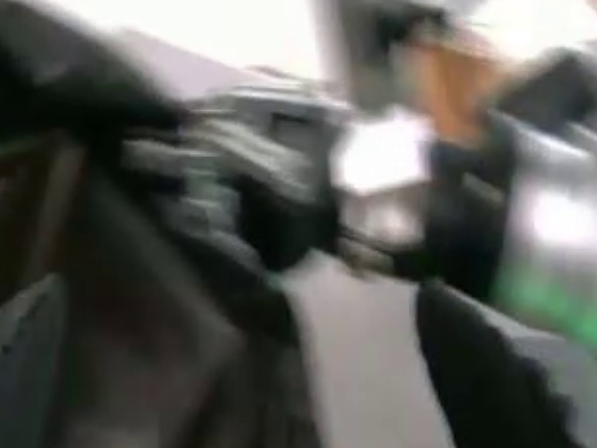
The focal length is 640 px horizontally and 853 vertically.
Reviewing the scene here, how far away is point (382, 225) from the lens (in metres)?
0.257

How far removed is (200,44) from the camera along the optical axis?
2.513 ft

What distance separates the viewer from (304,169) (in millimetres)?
264

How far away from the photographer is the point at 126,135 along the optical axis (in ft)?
0.858

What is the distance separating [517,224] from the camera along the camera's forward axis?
248 mm

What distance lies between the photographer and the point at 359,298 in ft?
2.172

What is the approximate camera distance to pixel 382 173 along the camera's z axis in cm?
25.5

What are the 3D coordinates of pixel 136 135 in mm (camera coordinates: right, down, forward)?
(-68, -28, 264)

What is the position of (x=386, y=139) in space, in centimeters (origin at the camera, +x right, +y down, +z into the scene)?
(3.3, -2.4, 25.9)

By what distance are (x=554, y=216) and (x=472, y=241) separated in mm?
28

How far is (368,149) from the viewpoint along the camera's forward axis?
0.260m
